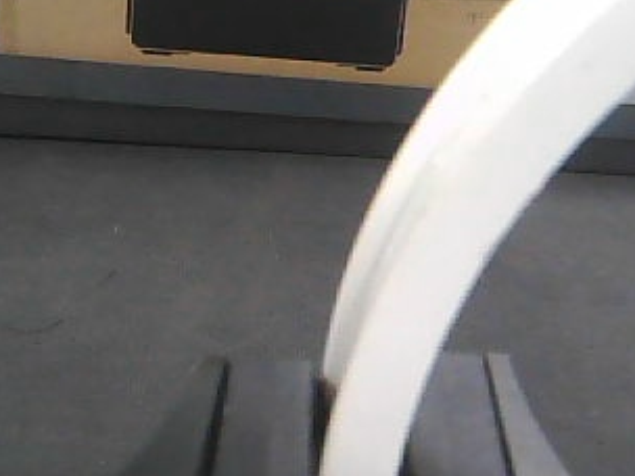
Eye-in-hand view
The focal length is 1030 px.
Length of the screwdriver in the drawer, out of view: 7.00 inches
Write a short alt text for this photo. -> A white curved object crosses the view above a dark grey surface, with a tan panel bearing a black shape behind it.
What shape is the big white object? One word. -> Curved
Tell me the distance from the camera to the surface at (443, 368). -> Looks like 10.4 cm.
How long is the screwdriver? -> The screwdriver is 7.00 inches long.
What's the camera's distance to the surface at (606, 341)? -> Looks like 75.7 cm.
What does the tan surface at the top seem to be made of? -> It looks like cardboard.
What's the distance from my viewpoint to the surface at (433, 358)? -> The depth is 9.4 cm.
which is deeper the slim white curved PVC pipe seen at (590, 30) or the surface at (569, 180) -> The surface at (569, 180) is the farther one.
